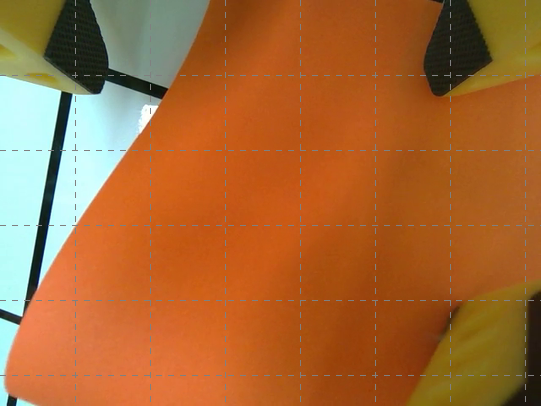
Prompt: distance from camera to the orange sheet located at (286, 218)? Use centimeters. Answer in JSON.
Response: {"estimate_cm": 10.7}

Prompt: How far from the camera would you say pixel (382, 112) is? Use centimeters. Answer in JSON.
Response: {"estimate_cm": 9.8}

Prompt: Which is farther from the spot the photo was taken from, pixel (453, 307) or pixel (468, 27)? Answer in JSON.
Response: {"estimate": "pixel (453, 307)"}

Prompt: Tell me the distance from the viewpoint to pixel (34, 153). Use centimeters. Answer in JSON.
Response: {"estimate_cm": 11.4}

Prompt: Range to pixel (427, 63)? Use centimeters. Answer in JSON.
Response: {"estimate_cm": 9.4}

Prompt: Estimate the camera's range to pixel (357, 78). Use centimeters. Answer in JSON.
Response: {"estimate_cm": 9.7}

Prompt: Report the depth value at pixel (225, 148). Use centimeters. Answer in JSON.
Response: {"estimate_cm": 10.5}

